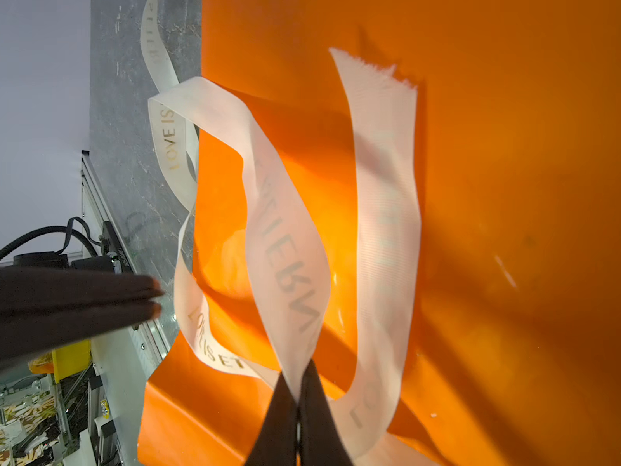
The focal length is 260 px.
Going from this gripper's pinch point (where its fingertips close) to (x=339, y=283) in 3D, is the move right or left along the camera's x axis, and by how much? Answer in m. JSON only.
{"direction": "right", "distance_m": 0.019}

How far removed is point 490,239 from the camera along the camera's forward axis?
0.253 ft

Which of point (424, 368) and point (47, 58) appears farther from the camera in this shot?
point (47, 58)

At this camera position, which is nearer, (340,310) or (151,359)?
(340,310)

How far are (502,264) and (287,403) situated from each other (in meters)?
0.070

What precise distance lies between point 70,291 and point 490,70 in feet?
0.376

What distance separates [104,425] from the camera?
65.7 centimetres

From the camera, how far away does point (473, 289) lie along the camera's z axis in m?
0.083

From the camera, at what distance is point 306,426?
0.213ft

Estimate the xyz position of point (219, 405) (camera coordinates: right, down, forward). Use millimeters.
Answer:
(-58, 102, 165)

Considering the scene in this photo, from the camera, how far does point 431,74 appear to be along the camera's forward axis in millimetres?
76

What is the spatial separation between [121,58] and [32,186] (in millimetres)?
435

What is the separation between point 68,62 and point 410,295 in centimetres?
66.9

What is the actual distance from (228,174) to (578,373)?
6.10 inches

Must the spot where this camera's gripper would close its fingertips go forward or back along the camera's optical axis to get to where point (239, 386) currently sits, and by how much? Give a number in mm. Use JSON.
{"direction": "forward", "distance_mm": 70}

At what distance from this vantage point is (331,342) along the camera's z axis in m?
0.125

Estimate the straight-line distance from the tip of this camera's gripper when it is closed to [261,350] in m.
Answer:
0.060

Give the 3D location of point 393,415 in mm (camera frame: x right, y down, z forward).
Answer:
(33, 68, 109)

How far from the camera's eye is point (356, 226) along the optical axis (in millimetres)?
107

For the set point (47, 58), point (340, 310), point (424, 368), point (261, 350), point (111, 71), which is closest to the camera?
point (424, 368)

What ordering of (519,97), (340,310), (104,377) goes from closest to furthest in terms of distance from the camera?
(519,97)
(340,310)
(104,377)

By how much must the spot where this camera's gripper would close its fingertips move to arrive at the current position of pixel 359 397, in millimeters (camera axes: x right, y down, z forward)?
(27, 18, 20)

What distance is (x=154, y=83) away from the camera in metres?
0.281

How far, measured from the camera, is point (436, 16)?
7.2 cm

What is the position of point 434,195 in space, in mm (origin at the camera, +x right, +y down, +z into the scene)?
(39, -11, 84)

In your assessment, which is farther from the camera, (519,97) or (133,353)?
(133,353)

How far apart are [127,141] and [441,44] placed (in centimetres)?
42.3
